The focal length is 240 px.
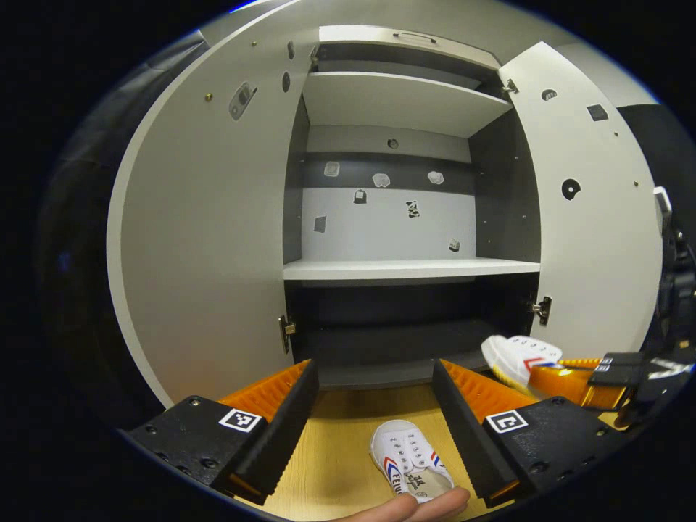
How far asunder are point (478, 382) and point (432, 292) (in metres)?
0.464

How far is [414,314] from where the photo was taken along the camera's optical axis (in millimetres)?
540

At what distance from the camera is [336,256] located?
56.6 centimetres

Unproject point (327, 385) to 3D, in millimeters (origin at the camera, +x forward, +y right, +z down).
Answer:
(280, -34, 196)

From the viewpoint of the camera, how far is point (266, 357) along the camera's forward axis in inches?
8.30

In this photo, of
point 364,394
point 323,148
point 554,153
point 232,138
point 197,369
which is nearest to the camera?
point 197,369

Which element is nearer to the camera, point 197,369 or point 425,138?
point 197,369

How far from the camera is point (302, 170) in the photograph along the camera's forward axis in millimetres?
514

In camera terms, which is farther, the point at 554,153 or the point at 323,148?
the point at 323,148

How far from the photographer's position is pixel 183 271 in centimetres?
10.3

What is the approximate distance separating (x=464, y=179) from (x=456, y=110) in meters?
0.226

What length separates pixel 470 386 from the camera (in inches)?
3.65

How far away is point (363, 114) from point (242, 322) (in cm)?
58.7

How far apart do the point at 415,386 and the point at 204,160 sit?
0.522 meters

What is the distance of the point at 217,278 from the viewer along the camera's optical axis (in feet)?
0.463

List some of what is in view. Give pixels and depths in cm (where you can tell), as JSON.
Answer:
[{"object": "shoe cabinet", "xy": [412, 269], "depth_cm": 30.2}, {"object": "white shoe", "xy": [409, 460]}]

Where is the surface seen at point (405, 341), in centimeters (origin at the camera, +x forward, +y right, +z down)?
(41.4, 10.8, 17.9)

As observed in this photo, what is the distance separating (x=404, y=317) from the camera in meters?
0.539
